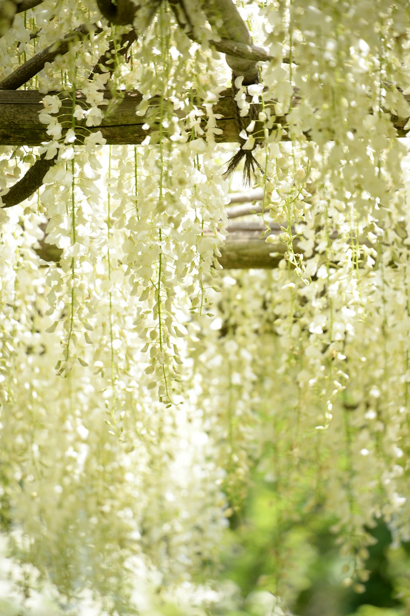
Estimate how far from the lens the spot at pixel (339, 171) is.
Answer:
about 3.8 feet
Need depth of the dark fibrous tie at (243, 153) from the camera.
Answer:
about 4.5 feet
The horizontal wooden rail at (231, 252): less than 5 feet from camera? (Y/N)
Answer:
N
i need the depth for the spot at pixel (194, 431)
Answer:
about 7.9 feet
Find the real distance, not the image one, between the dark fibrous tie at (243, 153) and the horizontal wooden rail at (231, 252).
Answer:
about 1.8 feet
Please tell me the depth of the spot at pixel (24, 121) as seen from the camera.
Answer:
about 4.5 feet
